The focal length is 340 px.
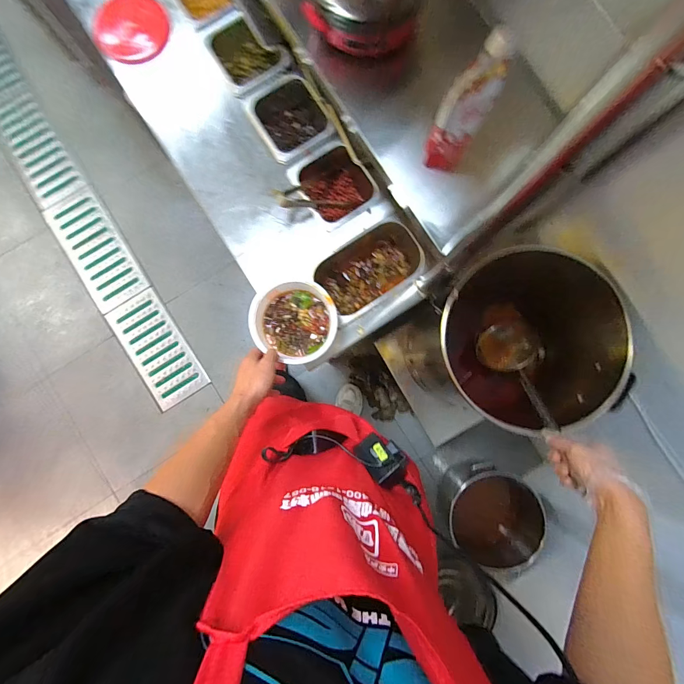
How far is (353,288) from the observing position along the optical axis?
808 mm

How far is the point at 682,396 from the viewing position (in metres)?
0.67

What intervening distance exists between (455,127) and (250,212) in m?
0.46

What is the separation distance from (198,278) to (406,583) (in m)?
1.47

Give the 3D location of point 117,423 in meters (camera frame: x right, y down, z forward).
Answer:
(-0.956, 0.346, 1.444)

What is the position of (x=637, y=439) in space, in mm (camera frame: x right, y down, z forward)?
(719, 237, 825)

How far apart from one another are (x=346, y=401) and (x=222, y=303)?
69.7 cm

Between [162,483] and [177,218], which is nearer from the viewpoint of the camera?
[162,483]

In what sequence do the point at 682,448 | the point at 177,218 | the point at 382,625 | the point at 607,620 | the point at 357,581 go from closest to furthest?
the point at 357,581 < the point at 382,625 < the point at 607,620 < the point at 682,448 < the point at 177,218

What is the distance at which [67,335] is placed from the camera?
150.4cm

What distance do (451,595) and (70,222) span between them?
218.9 cm

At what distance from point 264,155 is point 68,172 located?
4.435 feet

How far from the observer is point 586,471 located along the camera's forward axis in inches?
18.24

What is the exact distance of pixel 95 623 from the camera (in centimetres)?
20.5

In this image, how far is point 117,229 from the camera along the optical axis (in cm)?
152.9

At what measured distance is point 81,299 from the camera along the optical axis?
146.2 centimetres

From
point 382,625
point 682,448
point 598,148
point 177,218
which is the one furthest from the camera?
point 177,218

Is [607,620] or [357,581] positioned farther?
[607,620]

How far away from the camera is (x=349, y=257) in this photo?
82.0cm

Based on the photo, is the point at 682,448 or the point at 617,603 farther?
the point at 682,448

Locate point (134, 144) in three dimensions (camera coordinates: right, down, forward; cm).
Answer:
(-87.6, -83.4, 143.5)

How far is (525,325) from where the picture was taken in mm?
806

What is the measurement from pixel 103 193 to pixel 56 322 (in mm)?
610
